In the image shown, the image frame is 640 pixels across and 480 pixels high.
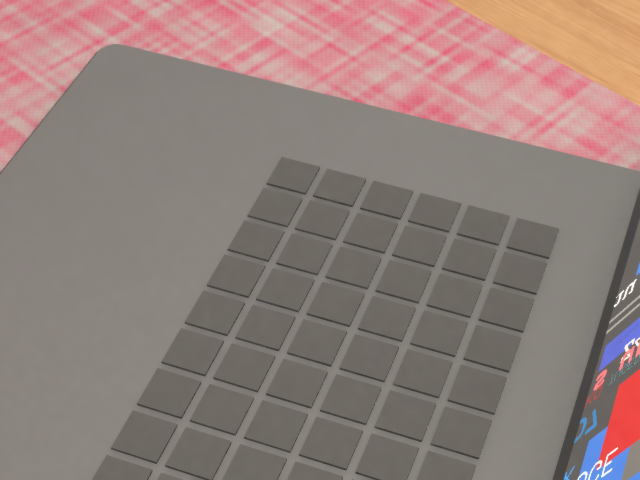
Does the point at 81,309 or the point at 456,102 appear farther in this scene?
the point at 456,102

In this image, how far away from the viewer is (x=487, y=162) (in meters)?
0.53

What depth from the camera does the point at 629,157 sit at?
55.4 cm

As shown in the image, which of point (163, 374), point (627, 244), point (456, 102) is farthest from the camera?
point (456, 102)

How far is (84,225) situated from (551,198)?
0.18m

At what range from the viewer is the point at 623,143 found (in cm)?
56.1

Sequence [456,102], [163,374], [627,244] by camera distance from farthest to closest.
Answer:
[456,102] → [627,244] → [163,374]

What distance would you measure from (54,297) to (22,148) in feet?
0.27

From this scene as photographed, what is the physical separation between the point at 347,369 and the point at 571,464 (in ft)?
0.27

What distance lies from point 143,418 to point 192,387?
20 millimetres

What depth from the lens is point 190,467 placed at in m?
0.43

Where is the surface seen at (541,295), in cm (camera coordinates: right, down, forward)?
(7.9, 2.0, 48.4)

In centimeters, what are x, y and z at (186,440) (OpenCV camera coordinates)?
(-4.3, 6.4, 43.6)

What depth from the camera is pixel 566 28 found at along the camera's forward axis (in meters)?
1.92

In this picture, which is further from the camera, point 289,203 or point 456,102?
point 456,102

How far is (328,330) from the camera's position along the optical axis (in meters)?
0.47

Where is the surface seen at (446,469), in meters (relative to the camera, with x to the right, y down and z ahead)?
(0.040, 0.072, 0.430)

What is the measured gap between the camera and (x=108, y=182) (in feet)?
1.71

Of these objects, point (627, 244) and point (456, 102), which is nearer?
point (627, 244)

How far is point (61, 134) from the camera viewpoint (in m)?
0.54

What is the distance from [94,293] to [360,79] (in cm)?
16.9

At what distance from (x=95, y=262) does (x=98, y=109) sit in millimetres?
87

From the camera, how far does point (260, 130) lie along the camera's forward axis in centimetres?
54.5
